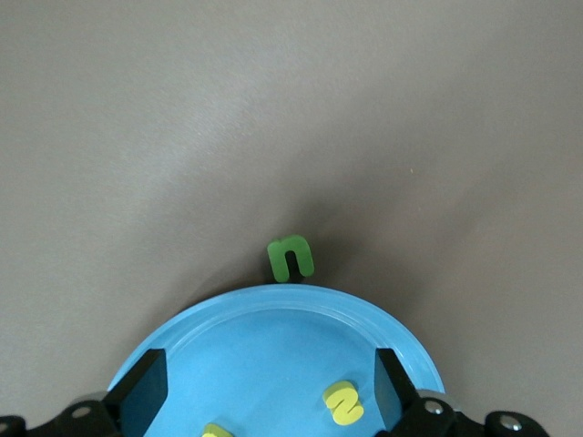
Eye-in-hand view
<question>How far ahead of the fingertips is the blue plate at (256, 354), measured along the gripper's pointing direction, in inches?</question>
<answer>1.6</answer>
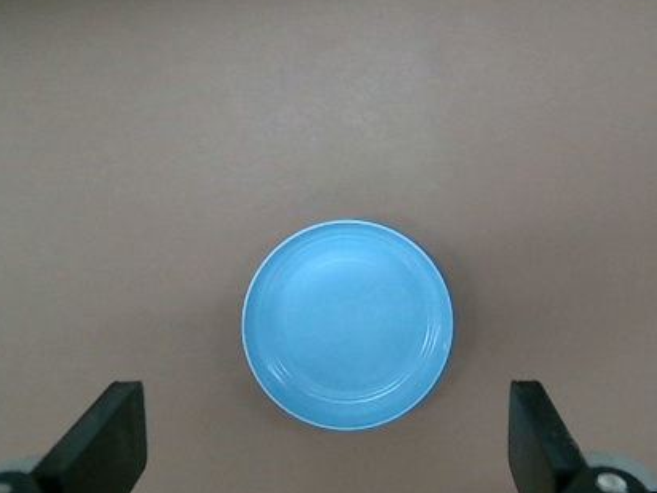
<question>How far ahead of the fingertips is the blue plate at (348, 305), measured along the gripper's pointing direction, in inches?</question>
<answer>16.8</answer>
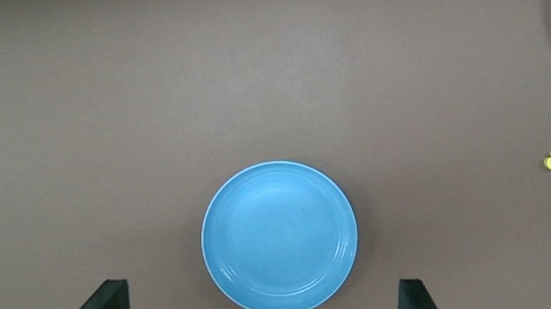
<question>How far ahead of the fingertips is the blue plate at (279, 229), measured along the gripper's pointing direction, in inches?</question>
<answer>16.7</answer>
